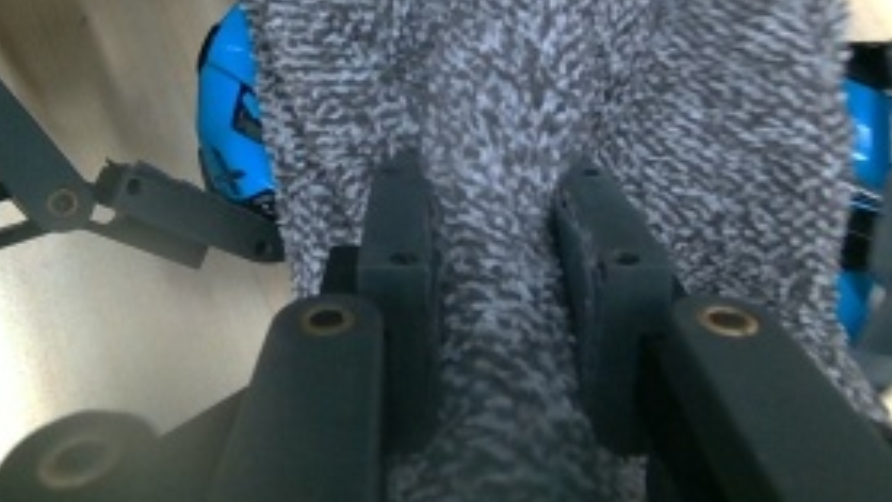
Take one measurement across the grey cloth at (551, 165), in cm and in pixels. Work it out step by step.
Real size: about 7.9 cm
Edges: (277, 190), (847, 140)
Apparent size = sqrt((847 - 277)^2 + (190 - 140)^2) = 572 px
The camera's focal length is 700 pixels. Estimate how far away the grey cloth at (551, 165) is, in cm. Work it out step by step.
Depth = focal length * real size / apparent size = 700 * 7.9 / 572 = 9.7 cm
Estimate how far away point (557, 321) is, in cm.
8.3
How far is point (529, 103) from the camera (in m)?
0.095
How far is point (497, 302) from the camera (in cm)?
8.4
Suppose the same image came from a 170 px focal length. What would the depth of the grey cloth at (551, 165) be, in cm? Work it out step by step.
Depth = focal length * real size / apparent size = 170 * 7.9 / 572 = 2.3 cm
